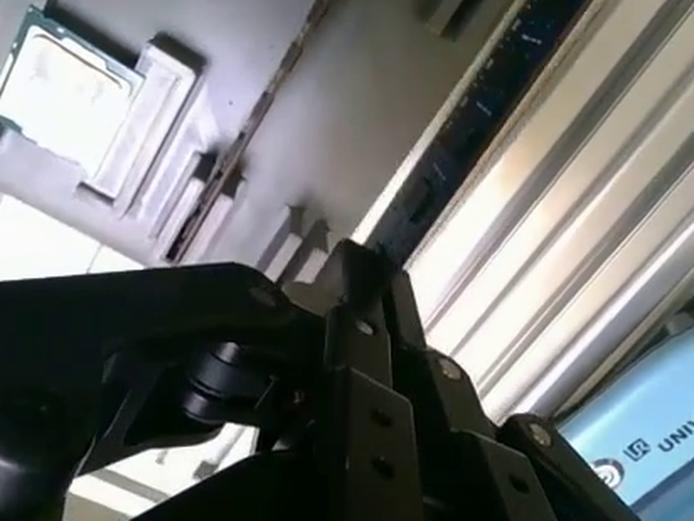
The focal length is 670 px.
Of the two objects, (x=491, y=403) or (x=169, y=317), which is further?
(x=491, y=403)

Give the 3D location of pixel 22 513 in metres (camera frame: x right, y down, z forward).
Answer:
(-0.034, 0.026, 0.067)

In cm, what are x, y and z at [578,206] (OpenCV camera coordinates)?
(8.7, -2.0, 25.2)

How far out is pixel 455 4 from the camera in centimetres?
19.7

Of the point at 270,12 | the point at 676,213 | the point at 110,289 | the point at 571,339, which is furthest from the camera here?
the point at 571,339

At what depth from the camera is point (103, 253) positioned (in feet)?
0.821

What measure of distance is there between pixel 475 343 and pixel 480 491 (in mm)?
192

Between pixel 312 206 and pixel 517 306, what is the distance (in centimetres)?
9.5

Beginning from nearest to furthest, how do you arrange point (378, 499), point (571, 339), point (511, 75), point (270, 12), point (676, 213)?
point (378, 499), point (511, 75), point (270, 12), point (676, 213), point (571, 339)

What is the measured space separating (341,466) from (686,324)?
22.1cm

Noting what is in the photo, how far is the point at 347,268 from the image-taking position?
0.463ft

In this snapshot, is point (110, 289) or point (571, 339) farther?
point (571, 339)

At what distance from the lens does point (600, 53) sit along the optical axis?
230 mm

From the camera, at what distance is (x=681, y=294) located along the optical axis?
269 mm

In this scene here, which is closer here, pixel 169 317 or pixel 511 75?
pixel 169 317

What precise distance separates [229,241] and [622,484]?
0.606 feet

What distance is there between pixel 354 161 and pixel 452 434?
0.145m

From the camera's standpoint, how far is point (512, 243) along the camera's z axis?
257 mm

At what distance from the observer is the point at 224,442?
29.0 cm

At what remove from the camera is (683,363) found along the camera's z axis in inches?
9.63

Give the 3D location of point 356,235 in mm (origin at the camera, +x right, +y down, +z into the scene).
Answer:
(3, -9, 244)

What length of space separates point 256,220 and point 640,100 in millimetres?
141

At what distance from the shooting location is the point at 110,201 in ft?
0.746
